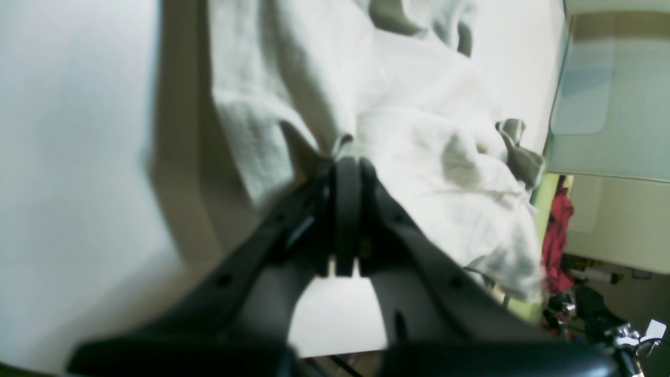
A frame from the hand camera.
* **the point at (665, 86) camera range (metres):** 0.642
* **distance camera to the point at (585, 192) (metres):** 1.387
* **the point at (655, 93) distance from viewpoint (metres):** 0.650
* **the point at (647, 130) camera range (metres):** 0.647
